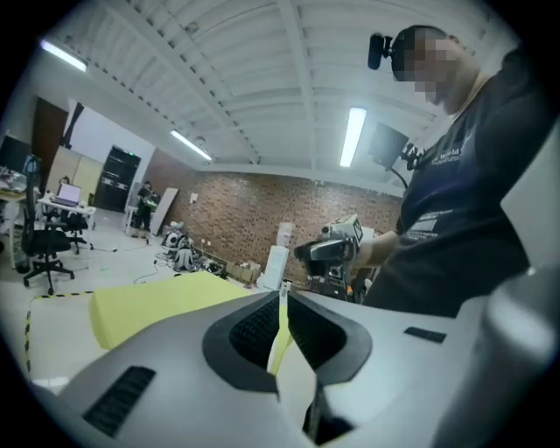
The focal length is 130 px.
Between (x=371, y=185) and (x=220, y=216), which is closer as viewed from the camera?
(x=371, y=185)

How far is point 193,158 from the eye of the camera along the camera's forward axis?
11.517 ft

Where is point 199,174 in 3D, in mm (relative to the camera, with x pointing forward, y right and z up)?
(3922, -2857, 1751)

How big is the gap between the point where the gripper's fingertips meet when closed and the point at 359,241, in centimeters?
24.7

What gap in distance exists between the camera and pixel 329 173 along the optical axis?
2807 mm

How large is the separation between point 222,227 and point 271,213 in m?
1.419

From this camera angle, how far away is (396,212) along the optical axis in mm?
2329

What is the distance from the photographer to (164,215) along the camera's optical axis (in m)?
3.822

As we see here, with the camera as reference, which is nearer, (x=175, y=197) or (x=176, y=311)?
(x=176, y=311)

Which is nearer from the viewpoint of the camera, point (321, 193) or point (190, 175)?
point (321, 193)

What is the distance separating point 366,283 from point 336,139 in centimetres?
256.5

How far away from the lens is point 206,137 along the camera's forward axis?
8.837ft

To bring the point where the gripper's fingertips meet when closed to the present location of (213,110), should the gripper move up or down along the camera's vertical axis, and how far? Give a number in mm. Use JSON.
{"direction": "up", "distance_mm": 1970}

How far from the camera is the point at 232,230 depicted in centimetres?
325.4

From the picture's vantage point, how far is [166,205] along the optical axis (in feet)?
12.757

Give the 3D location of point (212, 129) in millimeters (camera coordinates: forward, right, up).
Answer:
(2345, -1562, 2150)

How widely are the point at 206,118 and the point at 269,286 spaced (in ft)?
11.957

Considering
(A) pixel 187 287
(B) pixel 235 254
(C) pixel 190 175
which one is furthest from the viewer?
(C) pixel 190 175

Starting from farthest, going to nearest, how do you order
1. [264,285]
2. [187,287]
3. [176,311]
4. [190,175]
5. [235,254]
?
[190,175]
[235,254]
[264,285]
[187,287]
[176,311]

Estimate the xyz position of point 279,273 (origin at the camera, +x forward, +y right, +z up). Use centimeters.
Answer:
(249.7, -5.7, -94.1)

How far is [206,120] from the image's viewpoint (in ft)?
6.781

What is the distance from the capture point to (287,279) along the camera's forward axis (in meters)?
2.757

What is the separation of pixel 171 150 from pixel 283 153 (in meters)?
3.176

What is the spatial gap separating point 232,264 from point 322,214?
84.05 inches

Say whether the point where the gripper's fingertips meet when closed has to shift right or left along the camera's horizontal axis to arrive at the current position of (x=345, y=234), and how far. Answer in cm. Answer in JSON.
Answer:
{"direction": "right", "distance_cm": 13.5}

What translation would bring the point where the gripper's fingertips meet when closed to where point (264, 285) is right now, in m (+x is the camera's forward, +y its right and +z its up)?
(2.393, -0.365, -1.157)

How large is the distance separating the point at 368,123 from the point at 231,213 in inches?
135.79
